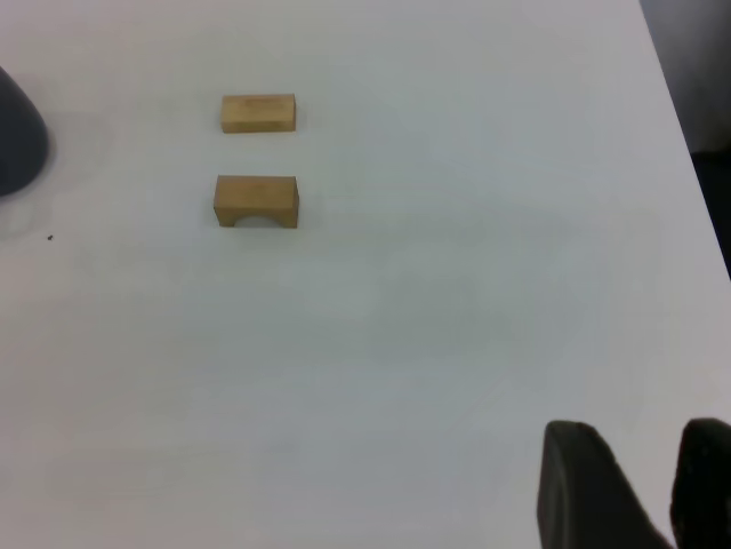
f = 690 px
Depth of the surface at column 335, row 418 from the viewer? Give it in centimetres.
47.8 cm.
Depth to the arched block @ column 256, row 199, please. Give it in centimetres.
52.9 cm.
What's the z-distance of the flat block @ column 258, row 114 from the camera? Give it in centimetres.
58.9 cm.
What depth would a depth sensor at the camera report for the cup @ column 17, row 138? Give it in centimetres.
54.2 cm.
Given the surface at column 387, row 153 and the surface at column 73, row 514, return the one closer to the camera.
The surface at column 73, row 514.
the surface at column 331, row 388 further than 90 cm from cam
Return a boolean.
False
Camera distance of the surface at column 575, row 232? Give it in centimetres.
55.2 cm.
